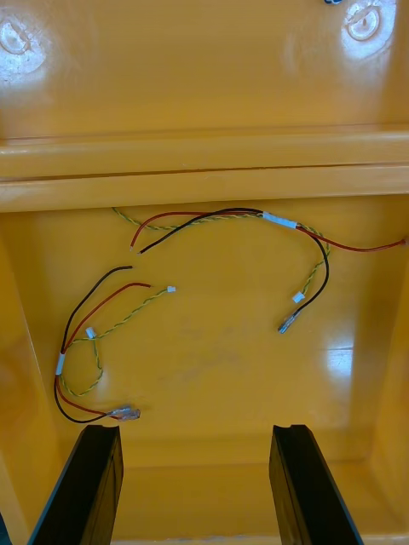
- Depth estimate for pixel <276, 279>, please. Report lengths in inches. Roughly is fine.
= 10
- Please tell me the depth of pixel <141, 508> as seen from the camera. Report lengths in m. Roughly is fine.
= 0.30
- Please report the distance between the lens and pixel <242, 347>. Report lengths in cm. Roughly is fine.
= 28
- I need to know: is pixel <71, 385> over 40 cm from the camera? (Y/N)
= N
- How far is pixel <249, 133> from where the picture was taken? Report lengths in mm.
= 215
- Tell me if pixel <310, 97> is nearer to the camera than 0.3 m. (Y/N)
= Y
